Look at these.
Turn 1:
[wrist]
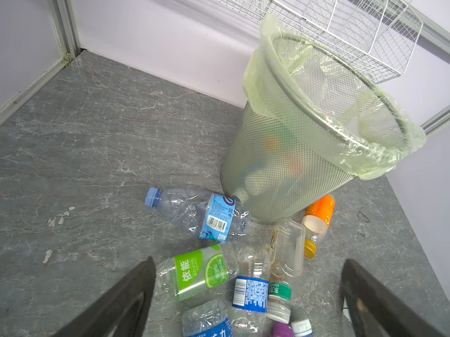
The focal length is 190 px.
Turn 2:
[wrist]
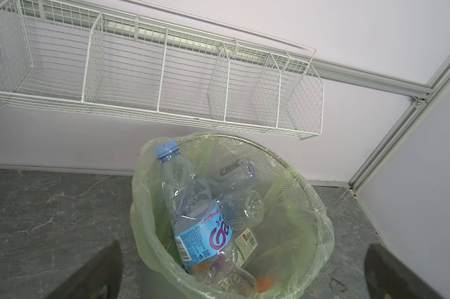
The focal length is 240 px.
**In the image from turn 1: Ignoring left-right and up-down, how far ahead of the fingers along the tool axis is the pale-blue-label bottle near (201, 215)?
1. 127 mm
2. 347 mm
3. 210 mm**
3

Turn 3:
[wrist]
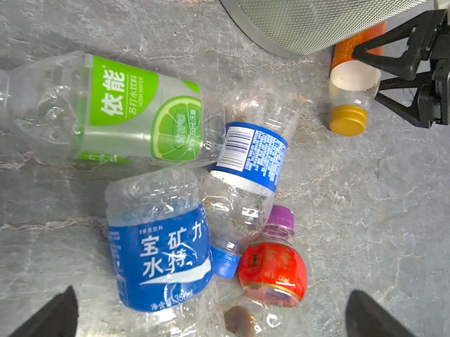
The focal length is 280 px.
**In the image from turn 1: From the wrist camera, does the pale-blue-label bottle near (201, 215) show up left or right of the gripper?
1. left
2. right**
1

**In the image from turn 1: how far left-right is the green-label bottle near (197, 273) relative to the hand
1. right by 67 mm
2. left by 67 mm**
2

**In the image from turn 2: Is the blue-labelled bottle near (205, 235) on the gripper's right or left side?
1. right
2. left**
2

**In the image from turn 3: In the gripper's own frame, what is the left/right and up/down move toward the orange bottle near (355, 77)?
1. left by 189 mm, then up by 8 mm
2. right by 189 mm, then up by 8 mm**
2

